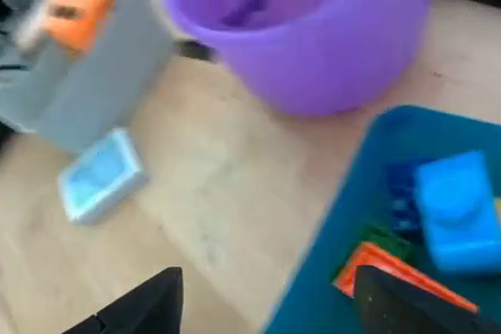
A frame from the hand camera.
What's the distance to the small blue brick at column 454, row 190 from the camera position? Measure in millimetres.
~178 mm
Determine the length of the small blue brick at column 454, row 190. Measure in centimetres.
~6.1 cm
